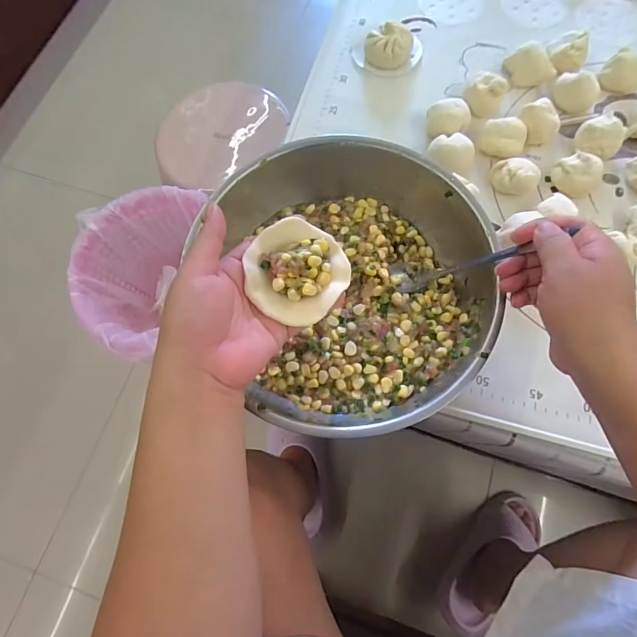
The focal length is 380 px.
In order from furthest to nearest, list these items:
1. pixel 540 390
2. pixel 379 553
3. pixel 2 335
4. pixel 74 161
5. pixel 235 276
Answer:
pixel 74 161, pixel 2 335, pixel 379 553, pixel 540 390, pixel 235 276

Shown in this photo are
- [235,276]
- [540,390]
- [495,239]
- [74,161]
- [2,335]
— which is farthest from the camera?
[74,161]

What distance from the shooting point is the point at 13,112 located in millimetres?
1054

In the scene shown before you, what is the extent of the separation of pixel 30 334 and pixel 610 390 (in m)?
1.155

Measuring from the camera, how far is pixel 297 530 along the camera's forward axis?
33.1 centimetres

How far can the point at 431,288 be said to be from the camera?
36.3 cm

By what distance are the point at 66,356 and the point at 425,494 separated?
951 millimetres

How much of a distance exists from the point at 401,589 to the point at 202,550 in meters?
0.681

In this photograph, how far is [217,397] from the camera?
0.775 feet

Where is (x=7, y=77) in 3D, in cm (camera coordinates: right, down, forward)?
(-86.4, -66.9, 105.8)

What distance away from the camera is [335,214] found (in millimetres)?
398

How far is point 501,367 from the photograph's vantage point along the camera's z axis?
14.45 inches

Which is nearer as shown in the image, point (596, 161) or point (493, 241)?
point (493, 241)

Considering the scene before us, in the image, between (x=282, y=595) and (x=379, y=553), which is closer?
(x=282, y=595)

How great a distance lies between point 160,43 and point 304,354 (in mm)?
1361

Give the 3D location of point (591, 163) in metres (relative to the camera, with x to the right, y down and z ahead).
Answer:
(0.287, -0.163, 0.402)

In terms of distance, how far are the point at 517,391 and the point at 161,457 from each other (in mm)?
316

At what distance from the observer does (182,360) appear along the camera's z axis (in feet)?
0.749

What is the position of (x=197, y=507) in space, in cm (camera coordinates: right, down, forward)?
(-7.0, 10.9, 22.0)

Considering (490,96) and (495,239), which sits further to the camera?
(490,96)

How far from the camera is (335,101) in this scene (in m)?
0.471

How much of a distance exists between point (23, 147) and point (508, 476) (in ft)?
4.722

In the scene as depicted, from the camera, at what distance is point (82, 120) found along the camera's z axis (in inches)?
43.77
